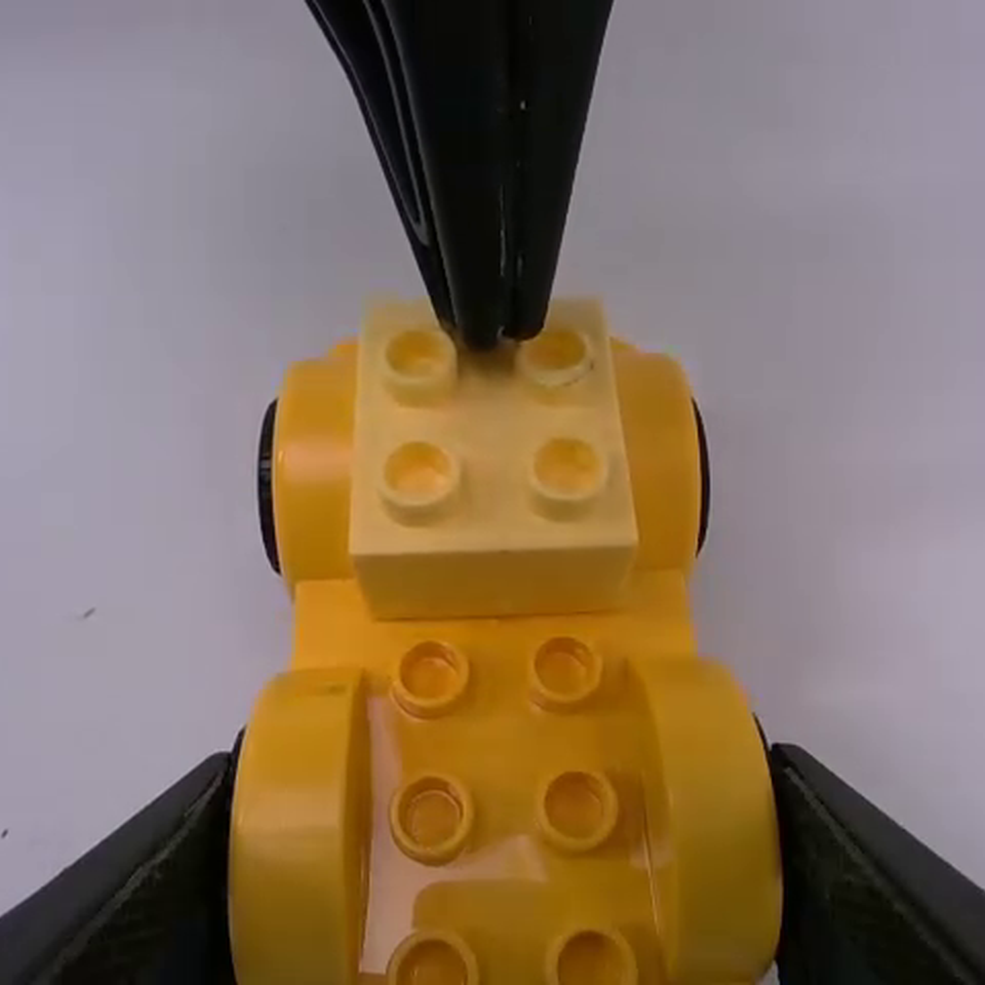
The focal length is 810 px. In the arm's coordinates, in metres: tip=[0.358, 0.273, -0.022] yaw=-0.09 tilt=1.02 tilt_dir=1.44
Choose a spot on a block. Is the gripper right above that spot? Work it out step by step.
Block: at (491, 581)
Spot straight below the gripper: (509, 797)
Offset right in the image ≈ -0.002 m
Offset up in the image ≈ 0.020 m
Image right, in the arm's axes = (cos(yaw), sin(yaw)) = (cos(-0.09), sin(-0.09)) = (0.996, -0.090)
Image up, in the arm's axes = (-sin(yaw), cos(yaw)) = (0.090, 0.996)
Move = offset right × image right + offset up × image up = -0.002 × (0.996, -0.090) + 0.020 × (0.090, 0.996) = (0.000, 0.020) m
Goal = tip + move = (0.358, 0.273) + (0.000, 0.020) = (0.358, 0.293) m
Distance to move = √(0.000² + 0.020²) = 0.02000 m
Lined up (within 0.02 m)? 0.02000 ≥ 0.02, so no
